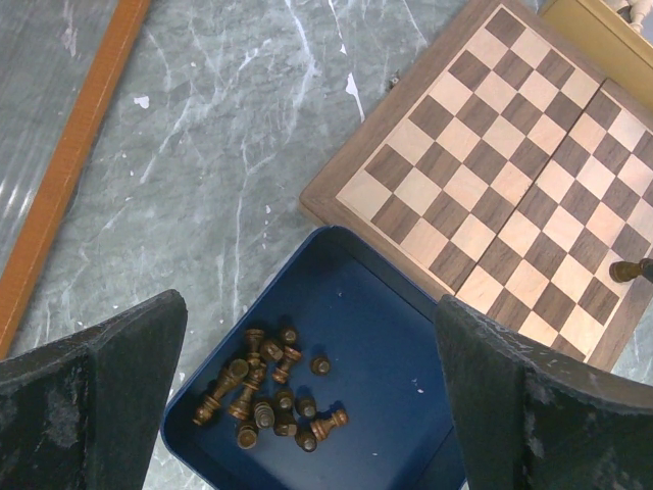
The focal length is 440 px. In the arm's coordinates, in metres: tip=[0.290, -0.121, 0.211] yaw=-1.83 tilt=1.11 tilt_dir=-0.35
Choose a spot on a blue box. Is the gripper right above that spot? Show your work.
Blue box: pixel (358, 310)
Where the gripper would land: (274, 325)
Offset right in the image ≈ 0.067 m
Offset up in the image ≈ 0.013 m
Image right, in the arm's axes = (cos(yaw), sin(yaw)) = (cos(-1.83), sin(-1.83)) = (-0.256, -0.967)
Image up, in the arm's axes = (-sin(yaw), cos(yaw)) = (0.967, -0.256)
Move = offset right · image right + offset up · image up = 0.067 · (-0.256, -0.967) + 0.013 · (0.967, -0.256) = (-0.005, -0.068) m
Target = tip + move = (0.290, -0.121) + (-0.005, -0.068) = (0.285, -0.189) m
Length of the move = √((-0.005)² + (-0.068)²) = 0.068 m
Lined up (within 0.02 m)? 0.068 ≥ 0.02, so no
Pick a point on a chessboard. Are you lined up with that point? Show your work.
Chessboard: pixel (509, 178)
Where the gripper would land: (274, 325)
Offset right in the image ≈ 0.192 m
Offset up in the image ≈ 0.125 m
Image right, in the arm's axes = (cos(yaw), sin(yaw)) = (cos(-1.83), sin(-1.83)) = (-0.256, -0.967)
Image up, in the arm's axes = (-sin(yaw), cos(yaw)) = (0.967, -0.256)
Move = offset right · image right + offset up · image up = 0.192 · (-0.256, -0.967) + 0.125 · (0.967, -0.256) = (0.072, -0.218) m
Target = tip + move = (0.290, -0.121) + (0.072, -0.218) = (0.362, -0.339) m
Length of the move = √(0.072² + (-0.218)²) = 0.230 m
Lined up (within 0.02 m)? 0.230 ≥ 0.02, so no
